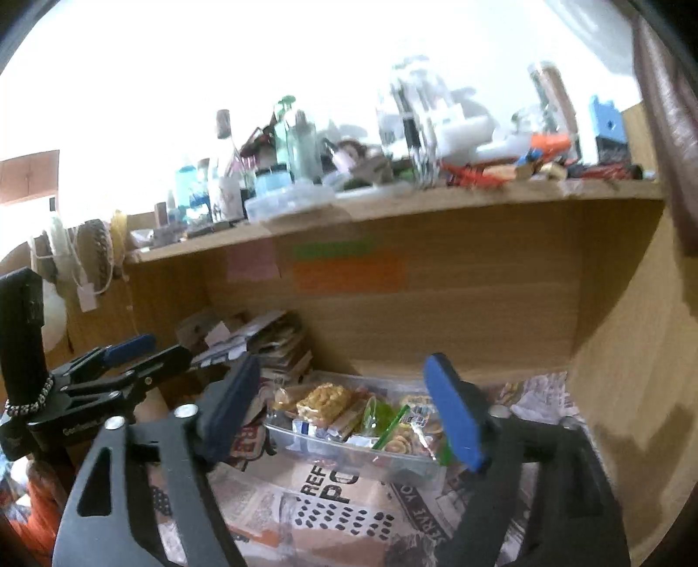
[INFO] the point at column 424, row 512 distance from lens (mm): 229
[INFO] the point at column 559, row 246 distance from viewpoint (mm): 316
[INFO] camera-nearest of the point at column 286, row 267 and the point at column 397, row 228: point at column 397, row 228
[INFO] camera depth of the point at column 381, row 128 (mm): 306
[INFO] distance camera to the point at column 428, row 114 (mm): 303
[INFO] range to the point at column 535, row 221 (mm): 322
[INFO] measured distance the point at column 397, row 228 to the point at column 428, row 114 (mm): 184
